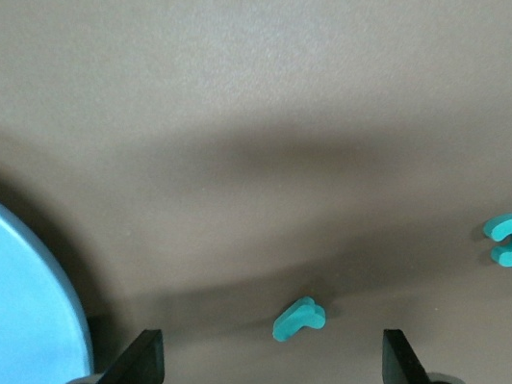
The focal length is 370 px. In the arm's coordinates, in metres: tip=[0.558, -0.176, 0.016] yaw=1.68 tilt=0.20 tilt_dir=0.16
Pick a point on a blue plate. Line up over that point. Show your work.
Blue plate: at (25, 327)
Spot straight below the gripper: (276, 307)
Error right in the picture ≈ -0.120 m
Error up in the picture ≈ -0.001 m
Picture right, in the arm's axes = (cos(yaw), sin(yaw)) = (cos(1.68), sin(1.68)) = (-0.109, 0.994)
Picture up, in the arm's axes = (-sin(yaw), cos(yaw)) = (-0.994, -0.109)
Move = error right · picture right + error up · picture up = -0.120 · (-0.109, 0.994) + (-0.001) · (-0.994, -0.109) = (0.014, -0.119) m
Target = tip + move = (0.558, -0.176) + (0.014, -0.119) = (0.572, -0.295) m
Length of the move = √(0.014² + (-0.119)²) = 0.120 m
Lined up before moving (within 0.02 m)? 0.120 ≥ 0.02, so no
